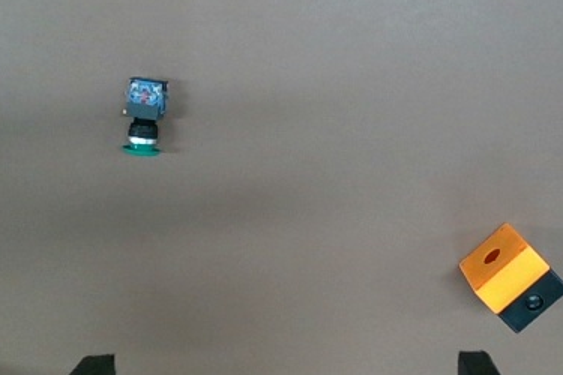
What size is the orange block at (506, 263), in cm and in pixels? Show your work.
Actual size ~ 7.0 cm
Endpoints: (476, 292), (528, 244)
Apparent size = sqrt((528 - 476)**2 + (292 - 244)**2) = 71 px
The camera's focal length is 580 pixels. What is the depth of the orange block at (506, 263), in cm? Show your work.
Distance = focal length * actual size / apparent size = 580 * 7.0 / 71 = 57.2 cm
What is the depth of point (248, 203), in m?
0.63
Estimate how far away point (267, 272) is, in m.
0.65
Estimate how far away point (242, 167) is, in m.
0.62
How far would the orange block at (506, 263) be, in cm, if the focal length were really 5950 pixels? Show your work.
Distance = focal length * actual size / apparent size = 5950 * 7.0 / 71 = 586.6 cm
